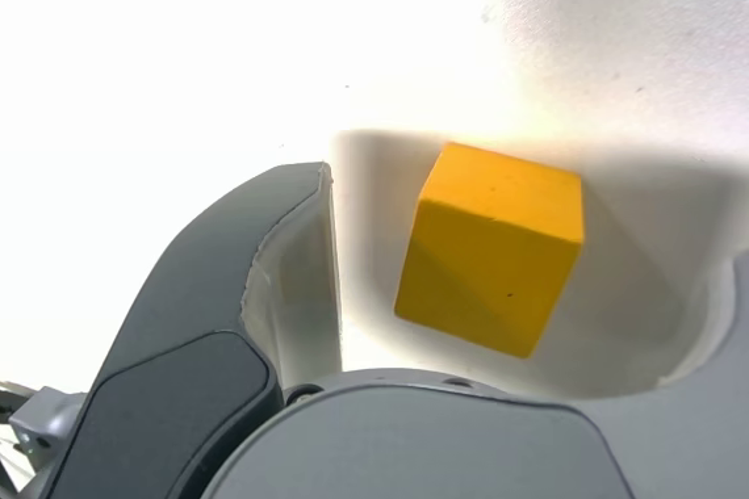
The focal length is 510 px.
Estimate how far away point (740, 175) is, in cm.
13.3
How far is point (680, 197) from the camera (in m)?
0.141
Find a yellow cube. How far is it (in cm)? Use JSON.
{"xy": [494, 244], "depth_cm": 12.7}
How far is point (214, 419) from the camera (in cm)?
6.5
